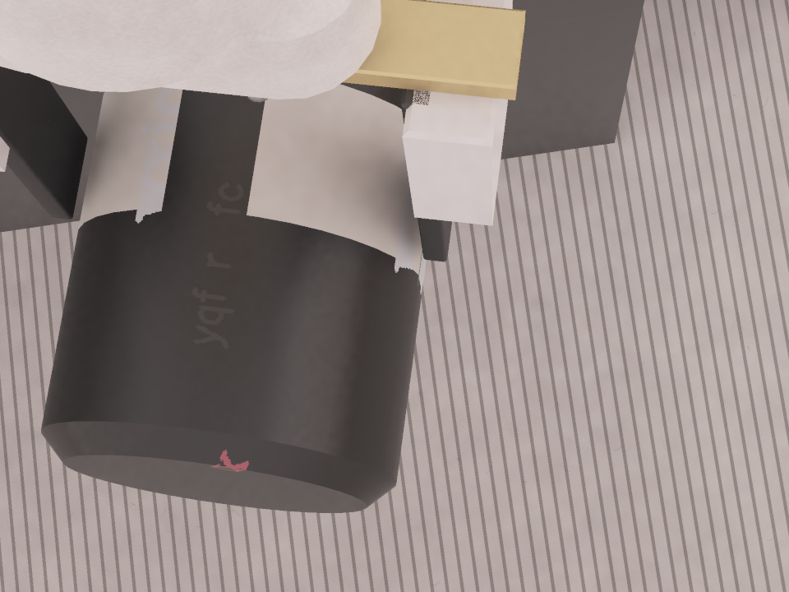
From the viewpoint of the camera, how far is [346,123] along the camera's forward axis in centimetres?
36.9

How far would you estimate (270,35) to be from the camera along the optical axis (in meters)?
0.26

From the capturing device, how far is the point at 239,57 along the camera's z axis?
0.869 feet

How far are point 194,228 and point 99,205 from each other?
1.16 inches

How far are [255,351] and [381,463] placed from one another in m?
0.04

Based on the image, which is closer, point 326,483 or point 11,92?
point 11,92

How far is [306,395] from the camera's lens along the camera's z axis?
354mm

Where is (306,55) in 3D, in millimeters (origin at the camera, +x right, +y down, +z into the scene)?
(-14, -38, 264)

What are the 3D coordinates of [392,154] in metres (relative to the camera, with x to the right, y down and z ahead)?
(0.000, -0.031, 0.376)

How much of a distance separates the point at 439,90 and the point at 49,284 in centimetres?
108.7

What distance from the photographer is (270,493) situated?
1.266 ft

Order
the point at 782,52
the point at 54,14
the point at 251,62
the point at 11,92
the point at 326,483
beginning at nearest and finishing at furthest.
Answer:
the point at 54,14 → the point at 251,62 → the point at 11,92 → the point at 326,483 → the point at 782,52

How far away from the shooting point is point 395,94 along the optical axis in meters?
0.38

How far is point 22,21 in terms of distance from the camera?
0.23 m

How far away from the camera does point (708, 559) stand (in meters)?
1.26

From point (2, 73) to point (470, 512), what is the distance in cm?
98.5

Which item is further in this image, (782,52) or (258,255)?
(782,52)

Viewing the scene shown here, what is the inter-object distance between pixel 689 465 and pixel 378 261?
946 millimetres

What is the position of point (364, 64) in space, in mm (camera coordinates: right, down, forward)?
(-5, -39, 287)

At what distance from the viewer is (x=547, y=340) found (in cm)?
130.3

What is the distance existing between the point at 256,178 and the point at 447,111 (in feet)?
0.27

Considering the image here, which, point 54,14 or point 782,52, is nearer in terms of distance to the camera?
point 54,14

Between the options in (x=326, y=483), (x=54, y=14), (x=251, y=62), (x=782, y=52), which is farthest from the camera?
(x=782, y=52)
